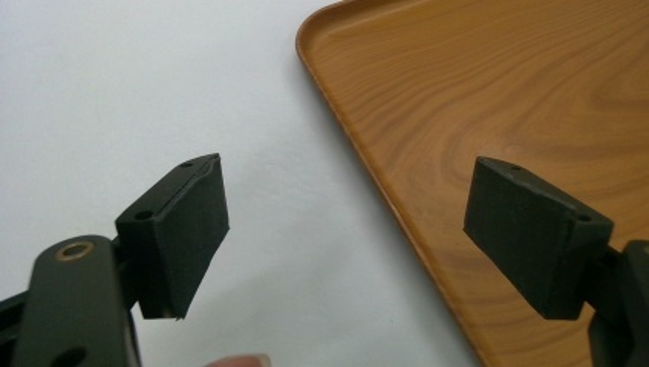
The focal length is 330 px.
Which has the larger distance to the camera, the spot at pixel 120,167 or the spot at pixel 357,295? the spot at pixel 120,167
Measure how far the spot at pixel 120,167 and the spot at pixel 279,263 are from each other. 10.1 cm
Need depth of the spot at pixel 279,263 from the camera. 14.6 cm
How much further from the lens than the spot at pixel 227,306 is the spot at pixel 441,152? 2.5 cm
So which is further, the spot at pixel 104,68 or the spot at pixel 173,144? the spot at pixel 104,68
